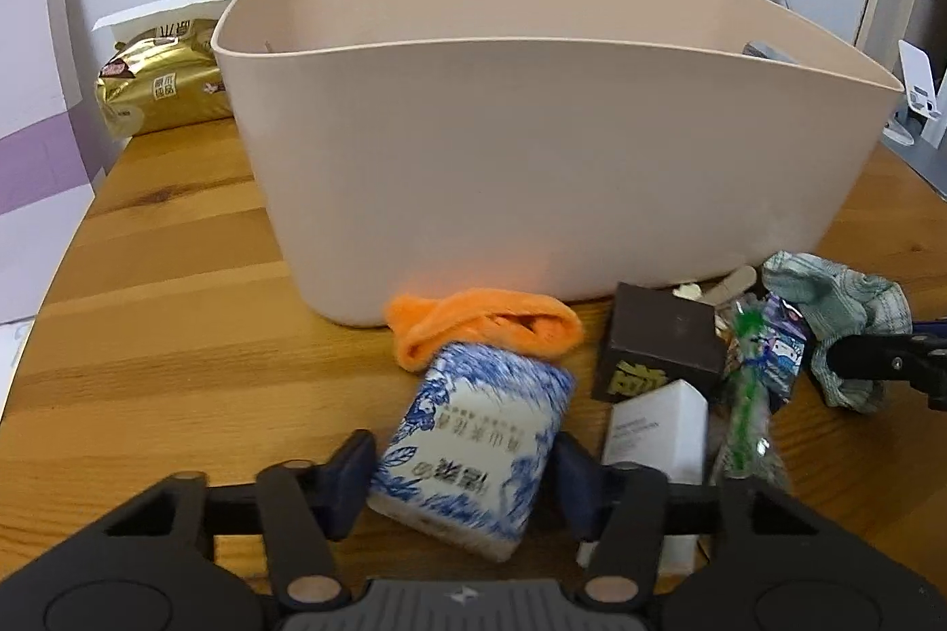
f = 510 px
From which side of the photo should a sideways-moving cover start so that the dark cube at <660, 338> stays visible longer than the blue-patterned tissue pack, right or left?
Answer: Left.
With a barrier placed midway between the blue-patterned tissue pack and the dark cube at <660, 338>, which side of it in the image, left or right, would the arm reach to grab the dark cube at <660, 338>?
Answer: Right.
